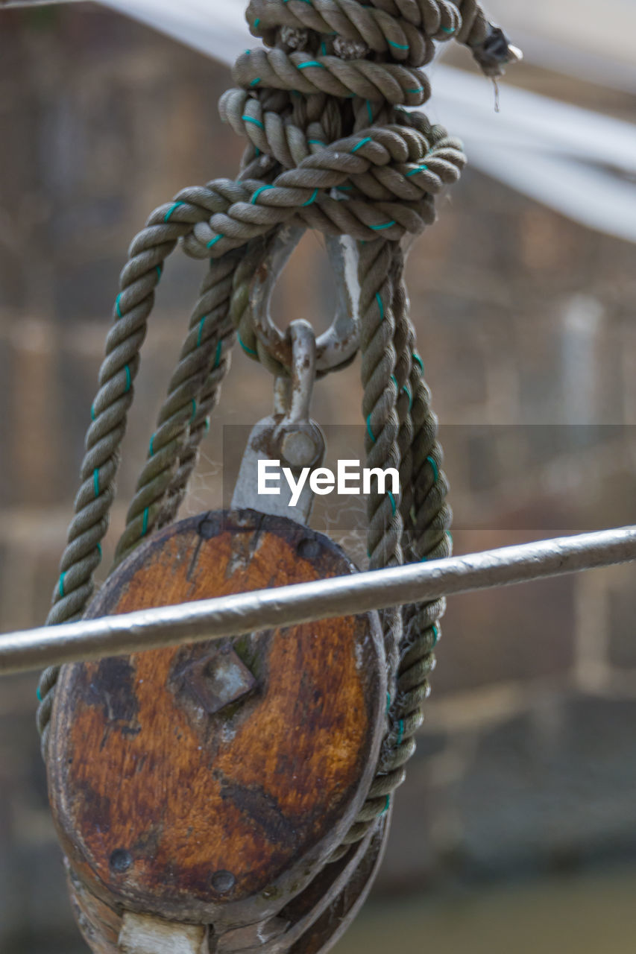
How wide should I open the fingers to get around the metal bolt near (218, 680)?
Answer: 25 mm, roughly.
